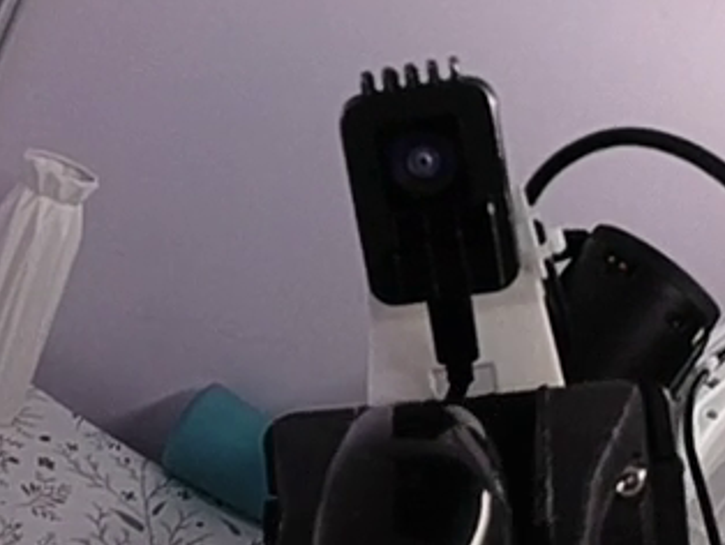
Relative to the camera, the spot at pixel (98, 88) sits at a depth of 75.6cm.
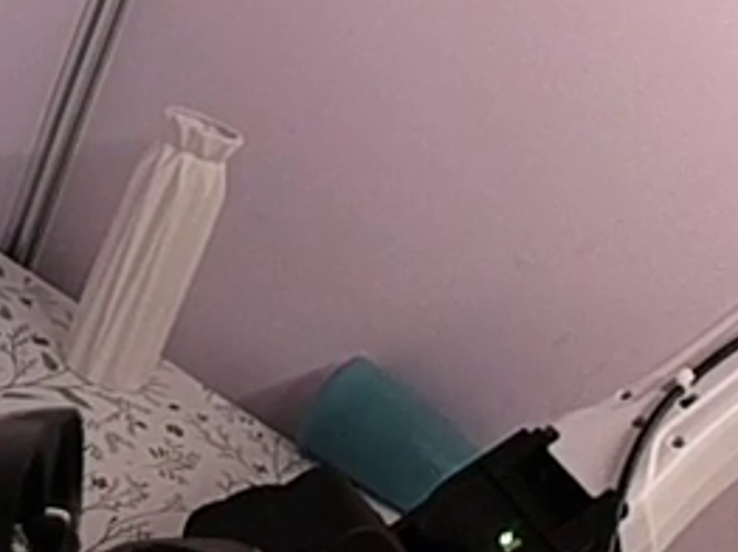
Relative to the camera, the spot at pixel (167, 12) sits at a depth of 91.6cm.
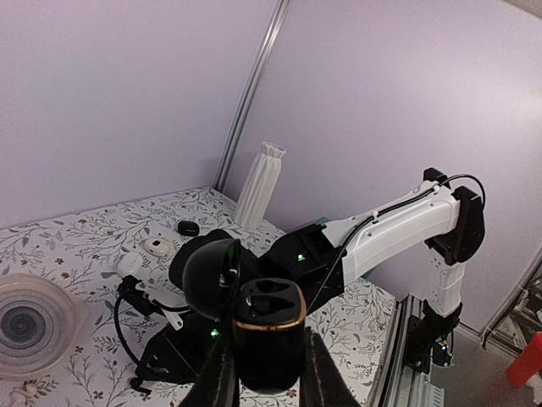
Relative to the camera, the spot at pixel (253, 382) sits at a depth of 6.6cm.
